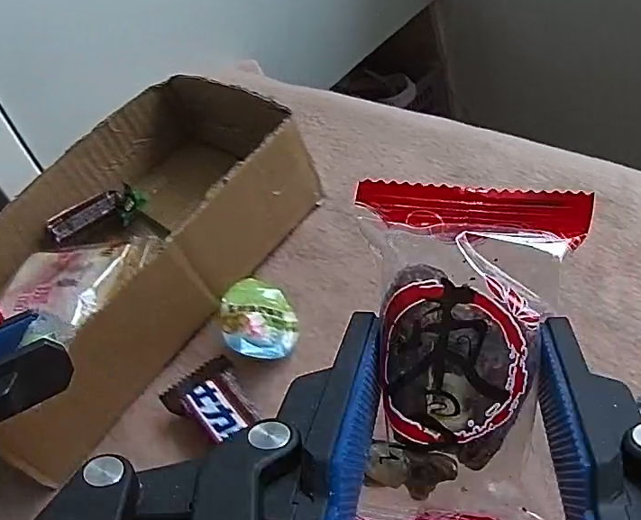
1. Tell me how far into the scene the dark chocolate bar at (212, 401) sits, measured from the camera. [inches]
9.9
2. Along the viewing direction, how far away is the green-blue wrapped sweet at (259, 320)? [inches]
10.8
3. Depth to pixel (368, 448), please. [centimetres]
9.6
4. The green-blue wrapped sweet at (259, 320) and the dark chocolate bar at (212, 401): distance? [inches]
1.9
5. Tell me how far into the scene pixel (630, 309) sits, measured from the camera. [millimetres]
225
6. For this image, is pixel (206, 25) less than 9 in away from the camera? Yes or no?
no
